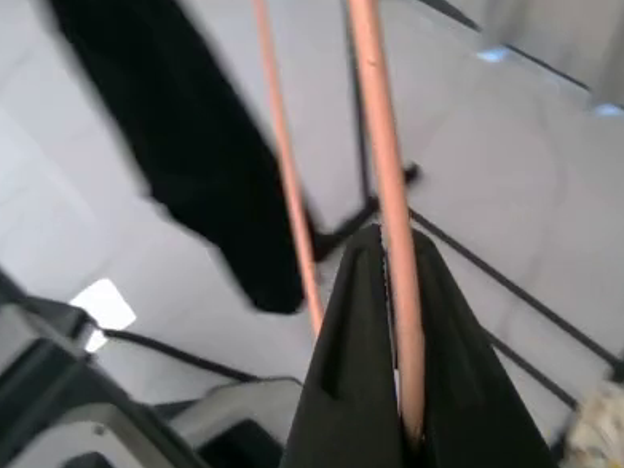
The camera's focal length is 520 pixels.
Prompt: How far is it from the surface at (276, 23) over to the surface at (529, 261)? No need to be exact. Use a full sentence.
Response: The surface at (276, 23) and the surface at (529, 261) are 1.2 m apart.

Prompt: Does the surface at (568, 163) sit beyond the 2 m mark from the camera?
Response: no

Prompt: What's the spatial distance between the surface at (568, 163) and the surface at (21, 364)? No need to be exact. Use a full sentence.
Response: distance from the surface at (568, 163) to the surface at (21, 364) is roughly 1.4 m

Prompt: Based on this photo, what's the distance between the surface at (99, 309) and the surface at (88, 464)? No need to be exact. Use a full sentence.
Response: A straight line from the surface at (99, 309) to the surface at (88, 464) would be 1.0 m long.

